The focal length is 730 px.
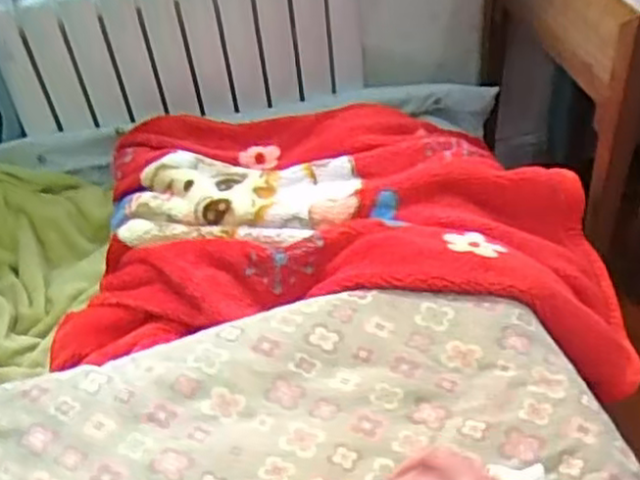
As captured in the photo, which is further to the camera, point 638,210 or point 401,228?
point 638,210

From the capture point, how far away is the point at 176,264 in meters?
1.075

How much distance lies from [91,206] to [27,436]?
0.551m

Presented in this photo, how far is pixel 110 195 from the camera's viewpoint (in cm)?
132.4

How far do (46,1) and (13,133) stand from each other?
0.834 ft

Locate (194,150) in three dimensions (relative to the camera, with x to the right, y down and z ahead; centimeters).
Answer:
(-21.5, -15.4, 125.8)

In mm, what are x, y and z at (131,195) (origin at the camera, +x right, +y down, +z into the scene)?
(-310, -73, 1211)

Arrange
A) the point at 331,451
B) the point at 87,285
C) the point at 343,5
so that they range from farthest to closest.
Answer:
the point at 343,5 → the point at 87,285 → the point at 331,451

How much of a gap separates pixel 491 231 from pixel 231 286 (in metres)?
0.395

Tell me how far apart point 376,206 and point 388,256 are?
0.118 meters

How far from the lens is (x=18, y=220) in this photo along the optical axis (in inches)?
51.73

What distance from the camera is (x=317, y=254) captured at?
1053 mm

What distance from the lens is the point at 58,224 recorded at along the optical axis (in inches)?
52.11

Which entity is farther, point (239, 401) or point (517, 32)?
point (517, 32)

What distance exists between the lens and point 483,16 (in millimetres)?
1408

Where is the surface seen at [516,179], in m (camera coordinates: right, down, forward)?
(0.316, -0.097, 1.171)

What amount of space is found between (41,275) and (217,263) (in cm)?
41.9

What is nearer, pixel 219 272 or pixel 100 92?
pixel 219 272

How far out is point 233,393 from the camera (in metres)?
0.887

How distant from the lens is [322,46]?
139.1cm

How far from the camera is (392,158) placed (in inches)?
46.42

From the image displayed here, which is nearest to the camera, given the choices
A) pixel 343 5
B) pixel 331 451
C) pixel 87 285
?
pixel 331 451

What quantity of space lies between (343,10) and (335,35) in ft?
0.162
